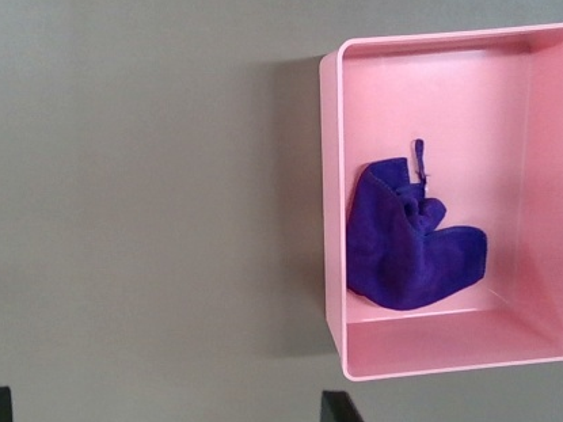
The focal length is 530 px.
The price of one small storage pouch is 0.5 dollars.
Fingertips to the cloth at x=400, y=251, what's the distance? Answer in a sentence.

The Euclidean distance from the gripper fingertips to the cloth at x=400, y=251 is 17.5 in.

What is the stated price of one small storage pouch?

0.5 dollars

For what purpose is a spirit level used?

A spirit level is used to check whether a surface is horizontal or vertical.

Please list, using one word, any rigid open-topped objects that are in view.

Bin

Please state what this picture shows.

A purple fabric pouch lies inside a pink rectangular bin on a plain grey surface, with dark gripper tips at the lower edge.

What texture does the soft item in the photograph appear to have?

Soft and velvety

